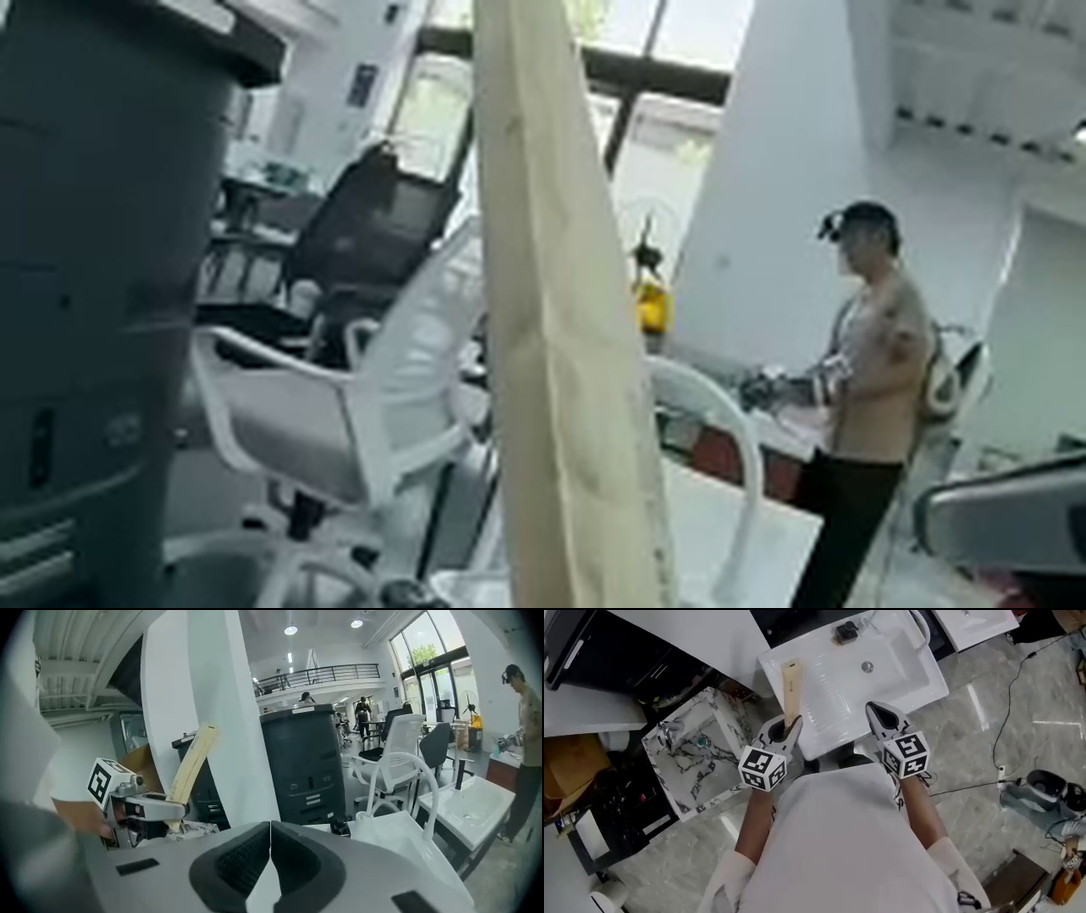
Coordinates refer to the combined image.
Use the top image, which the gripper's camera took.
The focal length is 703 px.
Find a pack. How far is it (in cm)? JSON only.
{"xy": [572, 497], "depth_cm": 8.7}
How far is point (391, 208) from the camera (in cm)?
215.5
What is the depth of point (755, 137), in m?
5.283
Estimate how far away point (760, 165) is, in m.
5.272
